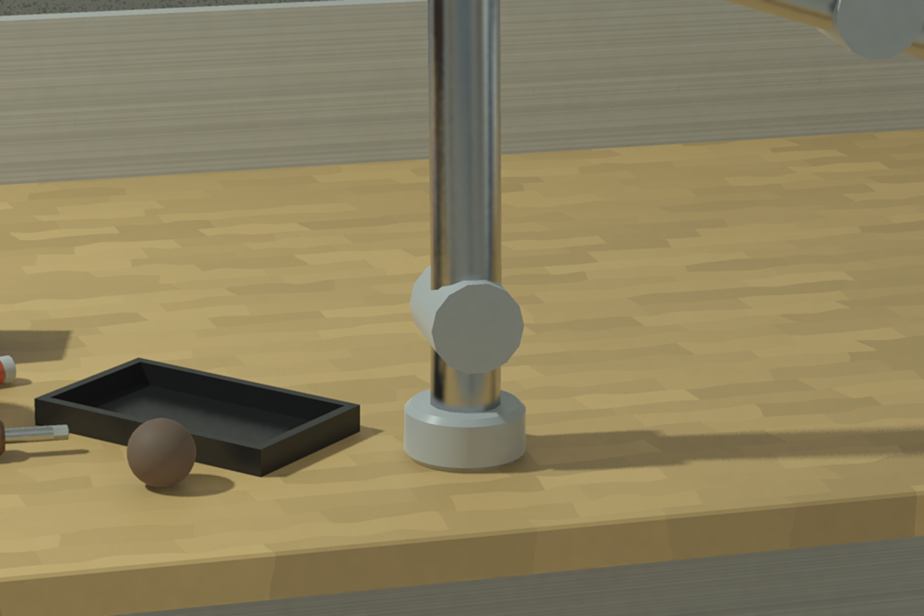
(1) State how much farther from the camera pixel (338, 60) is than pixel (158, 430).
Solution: About 0.79m further away.
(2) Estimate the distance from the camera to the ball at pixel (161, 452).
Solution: Its depth is about 2.03m.
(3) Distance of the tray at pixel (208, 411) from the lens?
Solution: The tray at pixel (208, 411) sits about 2.19m away.
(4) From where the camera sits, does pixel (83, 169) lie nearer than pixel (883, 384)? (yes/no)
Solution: No
